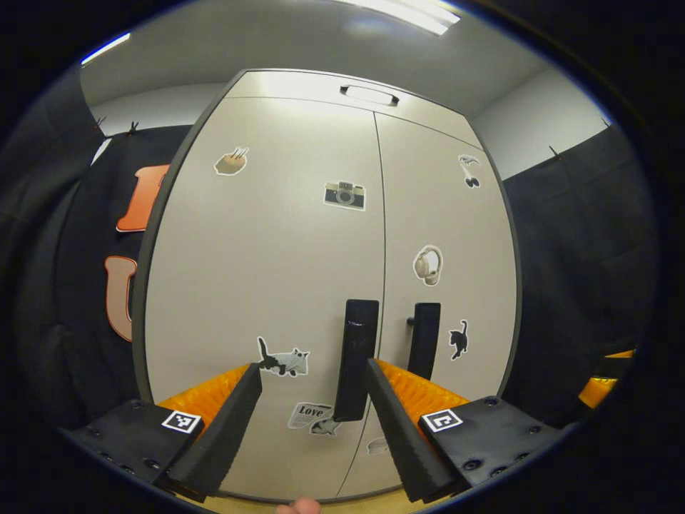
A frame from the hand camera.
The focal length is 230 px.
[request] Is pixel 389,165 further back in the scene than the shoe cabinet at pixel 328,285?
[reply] yes
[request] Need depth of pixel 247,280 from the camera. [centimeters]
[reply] 21.6 cm
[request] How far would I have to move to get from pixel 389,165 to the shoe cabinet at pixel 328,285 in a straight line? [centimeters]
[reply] 20.4 cm
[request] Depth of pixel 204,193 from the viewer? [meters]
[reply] 0.223 m
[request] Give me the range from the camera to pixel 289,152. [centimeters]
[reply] 26.1 cm
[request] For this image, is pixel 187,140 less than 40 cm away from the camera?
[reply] yes
